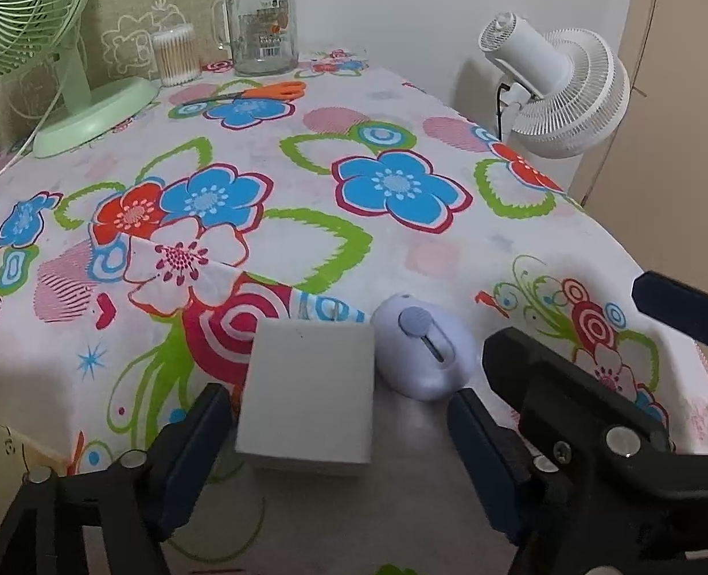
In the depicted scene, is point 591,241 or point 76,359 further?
point 591,241

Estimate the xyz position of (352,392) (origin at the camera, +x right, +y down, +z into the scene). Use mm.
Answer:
(0, 30, 99)

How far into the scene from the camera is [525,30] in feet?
1.315

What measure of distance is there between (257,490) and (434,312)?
9.0 cm

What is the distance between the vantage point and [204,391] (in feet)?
0.334

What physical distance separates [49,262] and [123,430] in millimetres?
132

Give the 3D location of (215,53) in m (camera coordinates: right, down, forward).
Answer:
(-0.197, -0.344, 0.403)

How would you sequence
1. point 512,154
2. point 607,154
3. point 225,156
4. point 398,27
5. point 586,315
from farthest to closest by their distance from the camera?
point 607,154 > point 398,27 > point 512,154 > point 225,156 > point 586,315

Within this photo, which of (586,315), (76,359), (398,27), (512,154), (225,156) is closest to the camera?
(76,359)

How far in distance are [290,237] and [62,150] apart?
308mm

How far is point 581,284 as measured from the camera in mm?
162

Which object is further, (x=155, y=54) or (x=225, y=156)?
(x=155, y=54)

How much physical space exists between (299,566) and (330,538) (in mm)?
14

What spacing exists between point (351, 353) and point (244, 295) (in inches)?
2.52

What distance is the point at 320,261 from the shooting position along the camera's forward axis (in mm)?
162

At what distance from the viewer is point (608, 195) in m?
0.907

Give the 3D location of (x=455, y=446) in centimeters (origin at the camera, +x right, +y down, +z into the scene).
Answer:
(3.3, 5.0, 10.0)

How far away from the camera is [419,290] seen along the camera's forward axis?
0.505 ft

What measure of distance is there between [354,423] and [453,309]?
0.076m

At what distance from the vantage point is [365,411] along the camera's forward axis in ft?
0.312

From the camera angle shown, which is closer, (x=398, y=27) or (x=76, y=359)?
(x=76, y=359)

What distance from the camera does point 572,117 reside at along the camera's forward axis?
449 millimetres

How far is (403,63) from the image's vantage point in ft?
1.801
